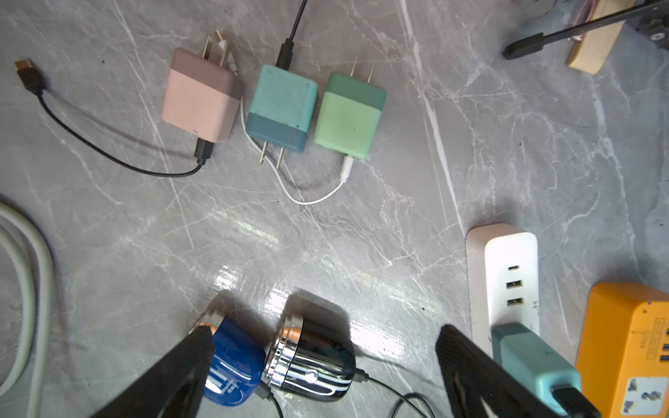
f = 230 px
[request] Report the depth value at the spot at pixel [58, 77].
[reply] 0.177 m
[request] Estimate how far from the lens the spot at pixel [171, 149] is.
[reply] 0.187 m
[request] At what distance from the camera does the spot at pixel [462, 162] appear?
[reply] 0.191 m
[request] So how far away from us is the spot at pixel [145, 220] in this picture?
[reply] 0.195 m
